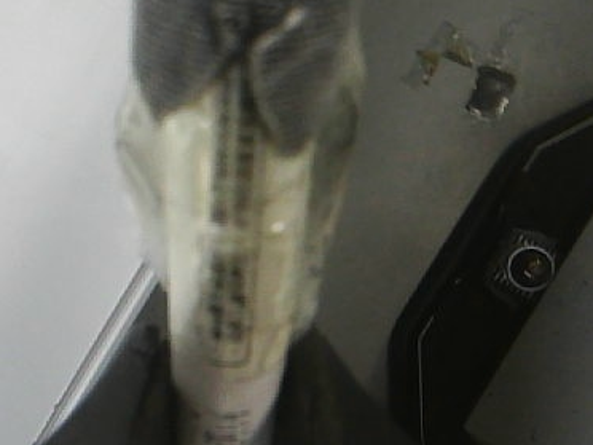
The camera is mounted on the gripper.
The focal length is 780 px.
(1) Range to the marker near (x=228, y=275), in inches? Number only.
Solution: 3.6
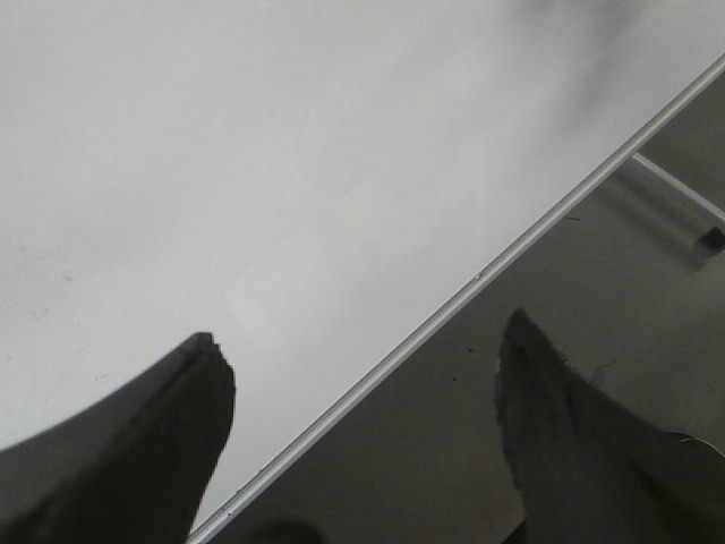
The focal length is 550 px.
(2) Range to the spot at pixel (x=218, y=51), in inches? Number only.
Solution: 12.7
